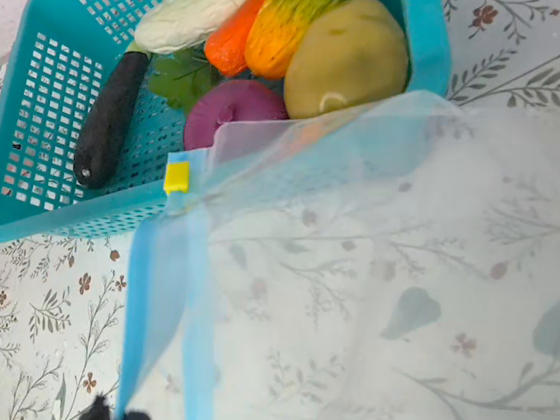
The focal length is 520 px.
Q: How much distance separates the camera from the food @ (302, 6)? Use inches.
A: around 13.9 inches
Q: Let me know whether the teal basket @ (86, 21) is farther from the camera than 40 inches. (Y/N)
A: N
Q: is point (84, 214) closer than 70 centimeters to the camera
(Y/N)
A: Y
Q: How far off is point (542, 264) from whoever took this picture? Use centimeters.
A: around 29.3 centimeters
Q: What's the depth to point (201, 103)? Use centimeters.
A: around 34.9 centimeters
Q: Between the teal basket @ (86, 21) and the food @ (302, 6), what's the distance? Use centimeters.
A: around 24.3 centimeters
